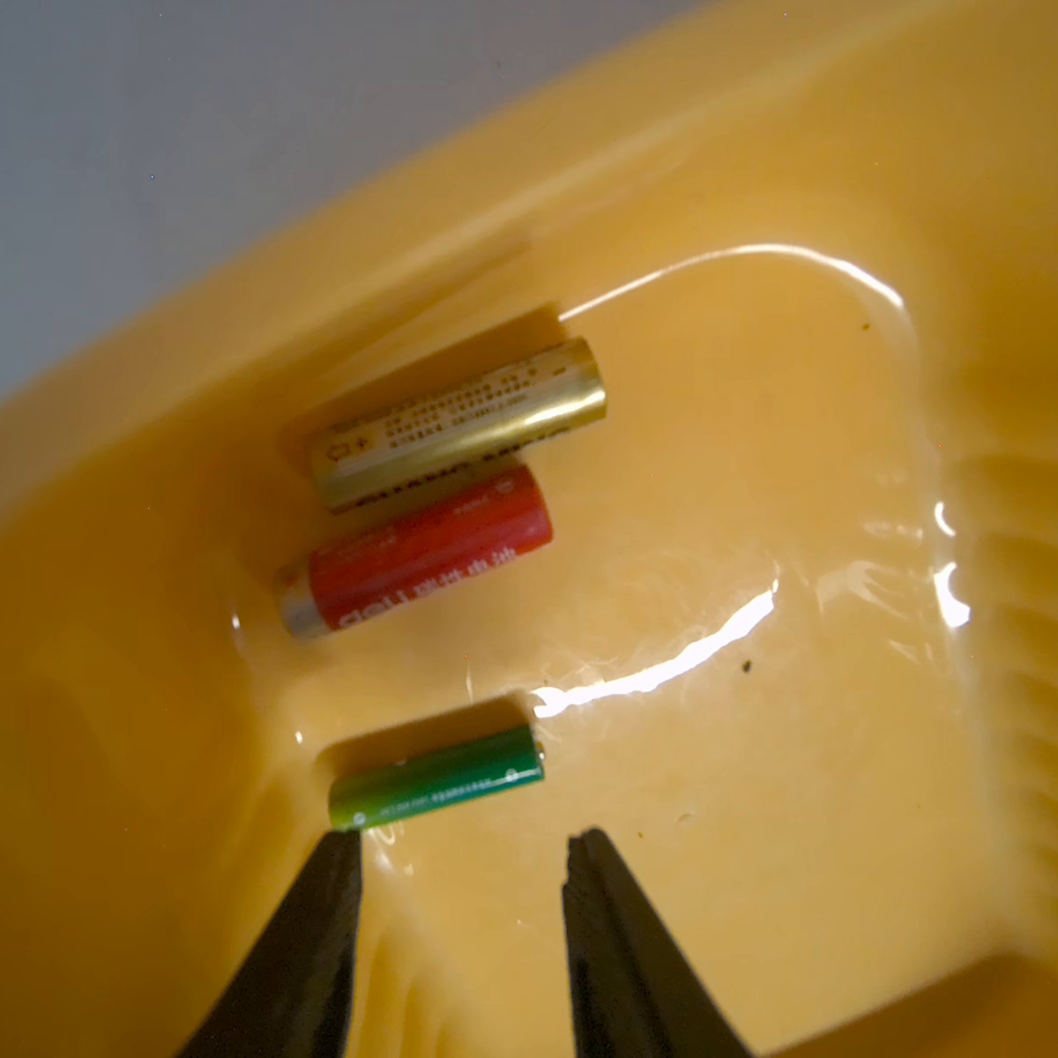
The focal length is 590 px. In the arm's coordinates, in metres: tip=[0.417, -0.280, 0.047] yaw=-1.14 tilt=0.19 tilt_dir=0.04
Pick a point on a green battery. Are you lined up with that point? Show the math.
Green battery: at (461, 773)
Spot straight below the gripper: (459, 737)
Offset right in the image ≈ -0.001 m
Offset up in the image ≈ -0.006 m
Image right, in the arm's axes = (cos(yaw), sin(yaw)) = (cos(-1.14), sin(-1.14)) = (0.418, -0.909)
Image up, in the arm's axes = (-sin(yaw), cos(yaw)) = (0.909, 0.418)
Move = offset right · image right + offset up · image up = -0.001 · (0.418, -0.909) + (-0.006) · (0.909, 0.418) = (-0.006, -0.002) m
Target = tip + move = (0.417, -0.280) + (-0.006, -0.002) = (0.411, -0.282) m
Length of the move = √((-0.006)² + (-0.002)²) = 0.006 m
Lined up (within 0.02 m)? 0.006 < 0.02, so yes
